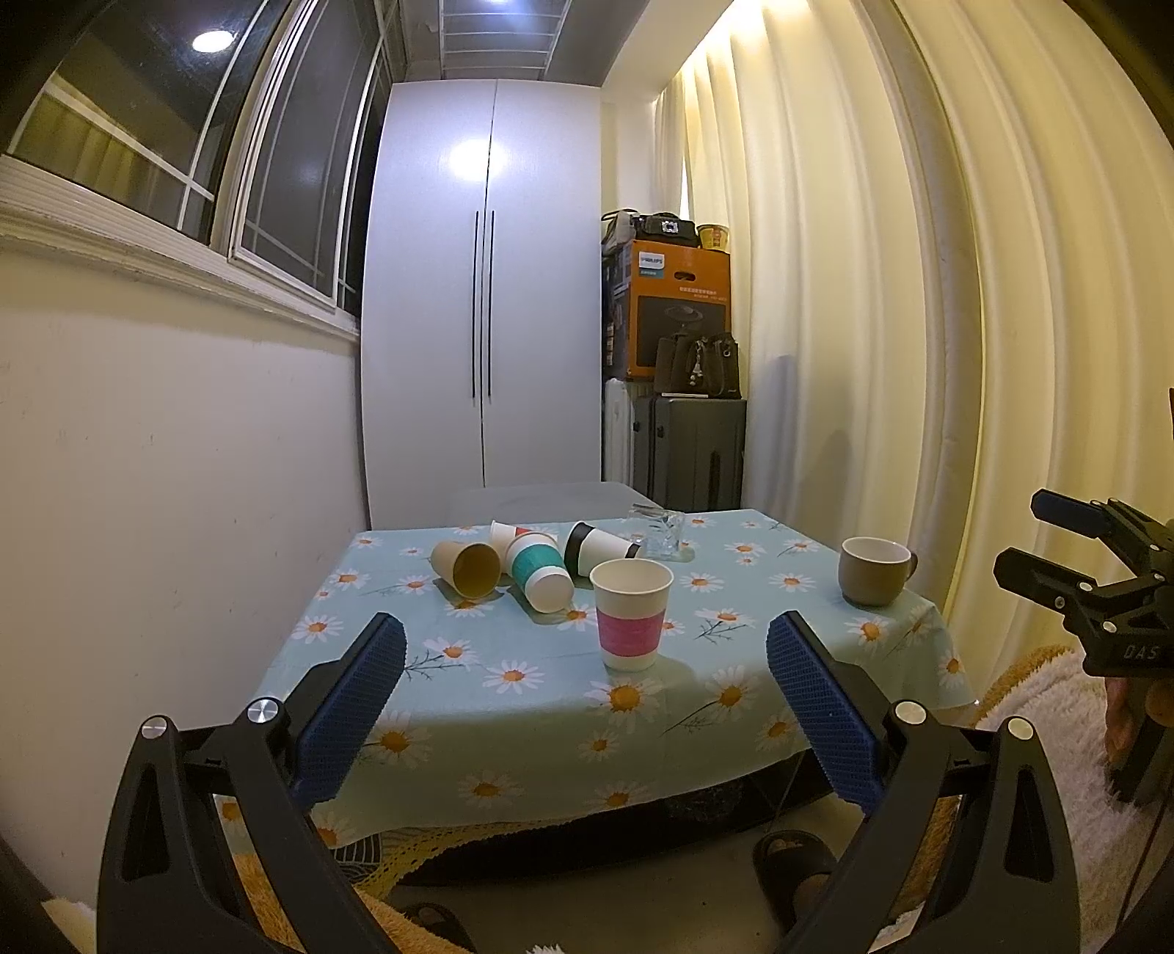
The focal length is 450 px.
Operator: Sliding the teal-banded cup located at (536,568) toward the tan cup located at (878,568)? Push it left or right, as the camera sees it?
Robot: Right
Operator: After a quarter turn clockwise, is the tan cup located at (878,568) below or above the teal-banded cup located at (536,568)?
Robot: Below
